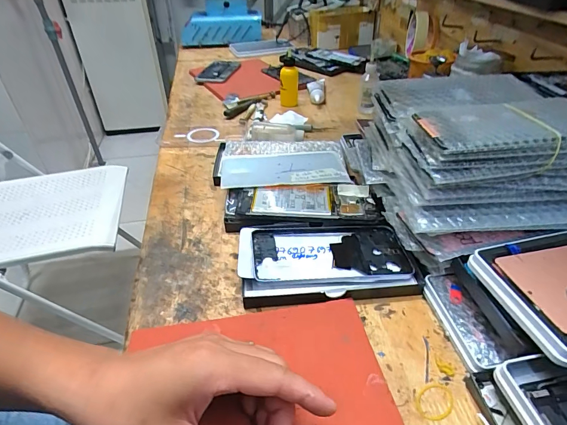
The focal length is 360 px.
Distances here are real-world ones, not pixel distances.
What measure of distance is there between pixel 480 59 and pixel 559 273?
1.229ft

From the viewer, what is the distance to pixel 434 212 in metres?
0.337

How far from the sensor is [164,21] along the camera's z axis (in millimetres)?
1877

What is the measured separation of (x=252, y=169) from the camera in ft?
1.594

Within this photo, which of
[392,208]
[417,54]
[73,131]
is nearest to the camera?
[392,208]

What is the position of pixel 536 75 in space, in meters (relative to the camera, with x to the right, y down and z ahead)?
(0.308, -0.167, 0.440)

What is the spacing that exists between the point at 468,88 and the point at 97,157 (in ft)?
5.906

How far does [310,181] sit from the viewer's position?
470mm

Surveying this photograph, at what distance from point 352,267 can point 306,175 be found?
0.151 m

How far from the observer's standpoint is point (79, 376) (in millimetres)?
226

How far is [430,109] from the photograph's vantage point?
352mm

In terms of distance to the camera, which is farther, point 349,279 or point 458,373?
point 349,279

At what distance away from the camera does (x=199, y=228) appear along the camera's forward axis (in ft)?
1.426

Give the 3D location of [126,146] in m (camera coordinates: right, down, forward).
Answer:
(-0.816, -0.344, 1.882)

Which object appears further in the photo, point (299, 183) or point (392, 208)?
point (299, 183)

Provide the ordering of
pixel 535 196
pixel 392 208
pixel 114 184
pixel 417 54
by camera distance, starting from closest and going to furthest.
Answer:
pixel 535 196, pixel 392 208, pixel 417 54, pixel 114 184

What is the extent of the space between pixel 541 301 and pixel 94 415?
0.304 metres

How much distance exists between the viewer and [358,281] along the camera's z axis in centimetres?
35.6

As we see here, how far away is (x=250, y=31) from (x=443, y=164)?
0.821 metres

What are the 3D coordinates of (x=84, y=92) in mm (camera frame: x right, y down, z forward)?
(-964, -583, 1748)

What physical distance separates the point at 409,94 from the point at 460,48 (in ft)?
0.753

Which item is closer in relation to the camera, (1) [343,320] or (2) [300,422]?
(2) [300,422]

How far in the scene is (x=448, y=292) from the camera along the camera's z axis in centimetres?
33.5
